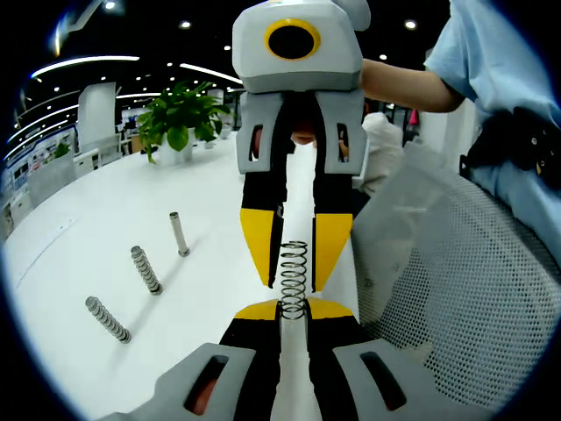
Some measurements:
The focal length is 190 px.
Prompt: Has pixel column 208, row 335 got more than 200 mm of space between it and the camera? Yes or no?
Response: No.

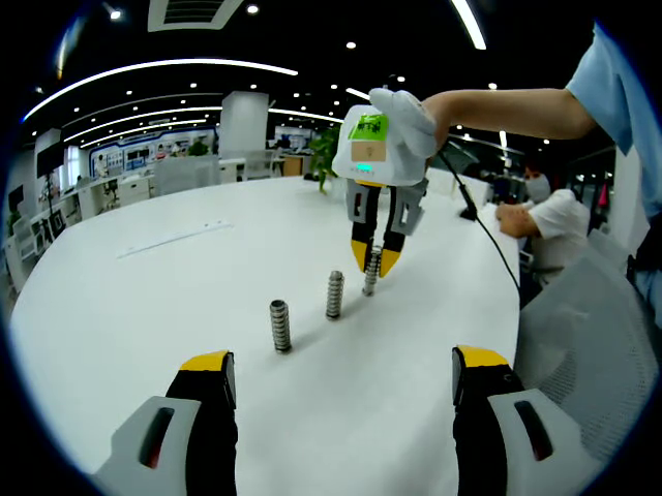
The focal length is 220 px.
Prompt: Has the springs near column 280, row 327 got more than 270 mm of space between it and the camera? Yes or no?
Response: No.

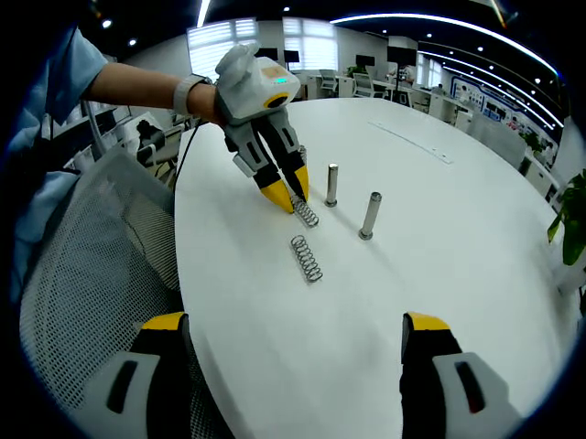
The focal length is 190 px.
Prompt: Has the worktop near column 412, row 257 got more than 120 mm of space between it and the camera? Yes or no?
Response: Yes.

